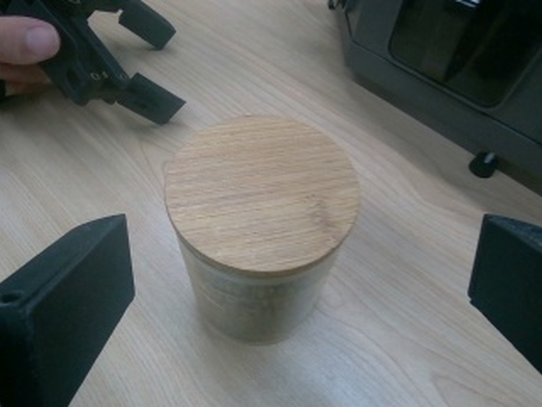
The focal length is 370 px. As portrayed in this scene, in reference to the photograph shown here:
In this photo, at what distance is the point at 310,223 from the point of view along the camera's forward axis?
0.11m

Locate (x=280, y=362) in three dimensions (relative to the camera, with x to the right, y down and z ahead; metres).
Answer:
(0.004, 0.071, 0.165)

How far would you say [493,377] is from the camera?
16.6cm

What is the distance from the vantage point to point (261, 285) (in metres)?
0.11

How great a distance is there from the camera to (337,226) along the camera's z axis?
11.0cm

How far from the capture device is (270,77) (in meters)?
0.29

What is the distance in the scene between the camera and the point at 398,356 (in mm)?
169

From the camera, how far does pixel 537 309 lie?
0.238ft

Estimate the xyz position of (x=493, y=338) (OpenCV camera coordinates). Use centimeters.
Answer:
(10.7, 6.5, 17.7)

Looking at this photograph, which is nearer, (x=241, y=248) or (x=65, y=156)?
(x=241, y=248)

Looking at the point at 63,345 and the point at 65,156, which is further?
the point at 65,156

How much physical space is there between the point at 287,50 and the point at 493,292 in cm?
27.3

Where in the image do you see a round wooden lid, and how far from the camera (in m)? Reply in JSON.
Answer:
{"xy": [261, 192], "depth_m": 0.116}

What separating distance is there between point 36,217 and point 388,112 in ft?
0.78

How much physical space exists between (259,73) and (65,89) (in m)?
0.14

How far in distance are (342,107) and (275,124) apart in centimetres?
15.1

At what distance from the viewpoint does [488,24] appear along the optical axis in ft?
0.58

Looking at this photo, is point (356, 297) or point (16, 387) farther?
point (356, 297)
